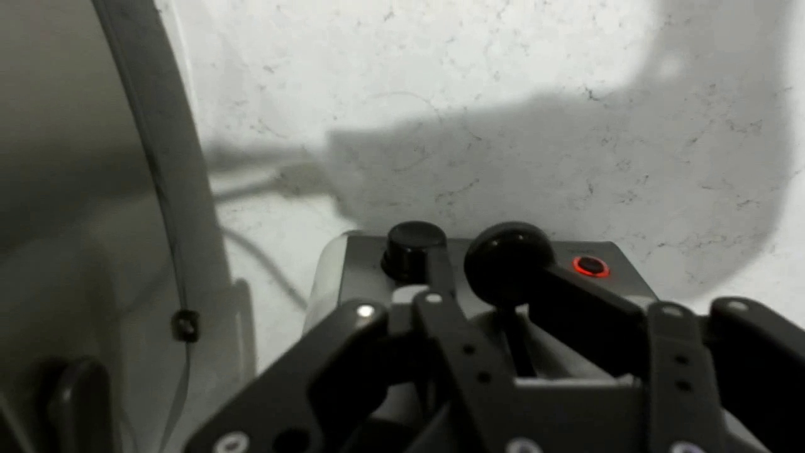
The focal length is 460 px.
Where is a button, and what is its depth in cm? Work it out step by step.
Pixel: (592, 266)
Endpoints: (571, 263), (609, 269)
Span in pixels = √((609 - 571)² + (269 - 263)²) = 38 px
Actual span ≈ 1.6 cm
Depth = focal length · actual span / span in pixels = 460 · 1.6 / 38 = 19.4 cm
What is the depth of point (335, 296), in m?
0.178
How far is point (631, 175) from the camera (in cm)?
23.7
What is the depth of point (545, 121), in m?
0.221
